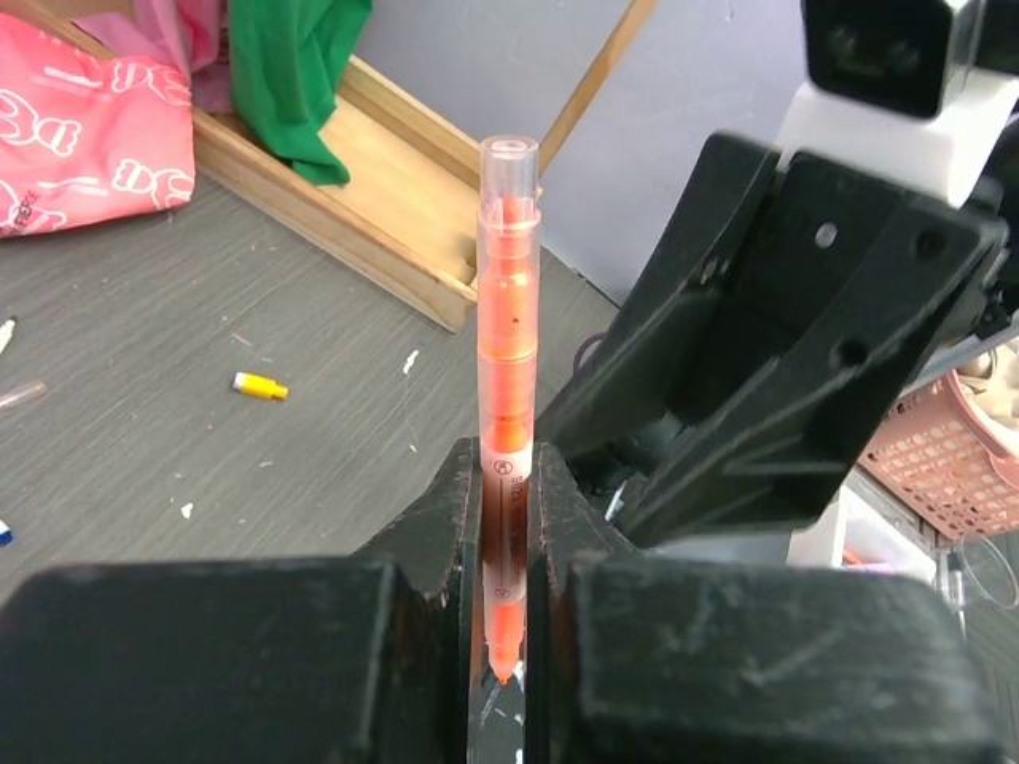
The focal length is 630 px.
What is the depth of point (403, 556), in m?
0.081
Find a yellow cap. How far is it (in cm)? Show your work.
Position in the image: (257, 385)
Edges: (234, 380), (286, 393)
Span in pixels = √((286 - 234)² + (393 - 380)²) = 54 px
Physical span ≈ 4.1 cm
Depth = focal length · physical span / span in pixels = 630 · 4.1 / 54 = 47.8 cm
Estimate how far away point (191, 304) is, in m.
0.519
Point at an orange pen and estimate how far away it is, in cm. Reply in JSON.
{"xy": [507, 215], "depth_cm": 8.9}
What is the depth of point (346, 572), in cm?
3.7
